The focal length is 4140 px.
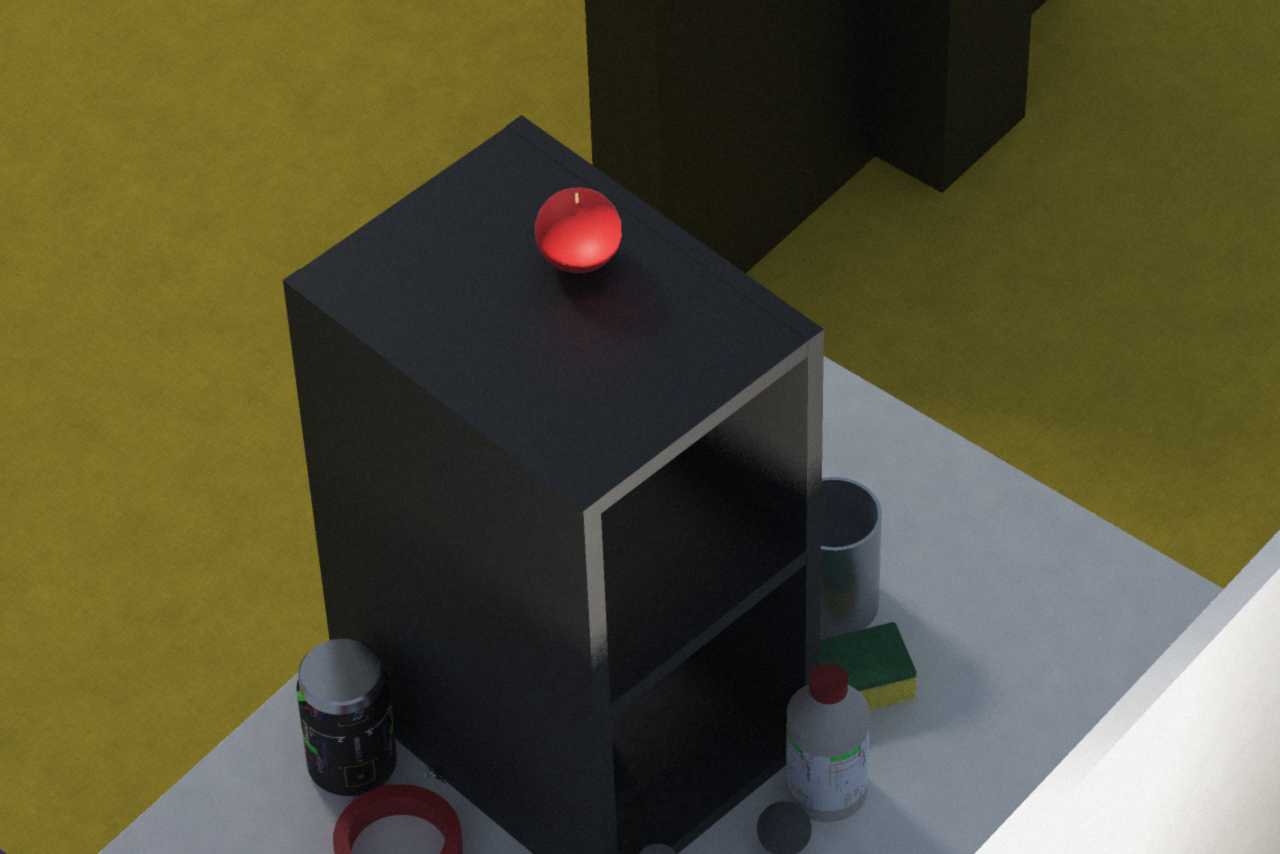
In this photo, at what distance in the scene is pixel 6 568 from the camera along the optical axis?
4.337 metres

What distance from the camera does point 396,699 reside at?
3.275m

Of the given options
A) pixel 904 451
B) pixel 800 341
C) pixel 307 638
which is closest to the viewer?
pixel 800 341

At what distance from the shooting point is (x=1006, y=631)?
3.380 metres

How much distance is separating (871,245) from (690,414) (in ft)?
5.716

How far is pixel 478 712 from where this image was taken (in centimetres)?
316.9

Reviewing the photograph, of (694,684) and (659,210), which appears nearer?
(694,684)

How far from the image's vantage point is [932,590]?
134.27 inches

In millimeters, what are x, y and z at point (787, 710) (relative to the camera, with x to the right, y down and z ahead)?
(114, 220, 3206)

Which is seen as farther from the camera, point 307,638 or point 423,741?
point 307,638

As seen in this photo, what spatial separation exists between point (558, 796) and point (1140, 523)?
52.89 inches

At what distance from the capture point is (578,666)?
9.806ft

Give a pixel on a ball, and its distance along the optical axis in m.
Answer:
(784, 828), 3.206 m

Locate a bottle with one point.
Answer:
[828, 746]

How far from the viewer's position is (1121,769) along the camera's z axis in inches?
112.50

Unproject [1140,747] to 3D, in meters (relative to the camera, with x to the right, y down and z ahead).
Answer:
(0.347, 0.222, 2.867)

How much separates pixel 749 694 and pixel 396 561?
13.96 inches

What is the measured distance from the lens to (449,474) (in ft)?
9.744

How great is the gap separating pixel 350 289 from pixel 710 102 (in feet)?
4.569
